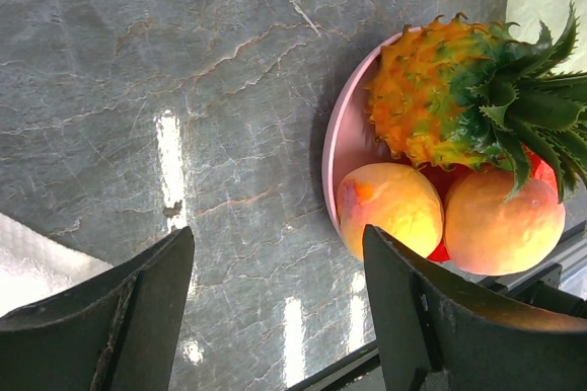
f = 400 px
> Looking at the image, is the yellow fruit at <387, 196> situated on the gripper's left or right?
right
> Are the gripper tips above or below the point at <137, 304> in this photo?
above
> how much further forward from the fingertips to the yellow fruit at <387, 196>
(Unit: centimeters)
7.7 centimeters
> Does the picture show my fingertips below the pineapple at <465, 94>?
yes
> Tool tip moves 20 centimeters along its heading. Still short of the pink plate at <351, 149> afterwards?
no
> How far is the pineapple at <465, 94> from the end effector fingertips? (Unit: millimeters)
146 millimeters
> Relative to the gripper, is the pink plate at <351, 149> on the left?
no
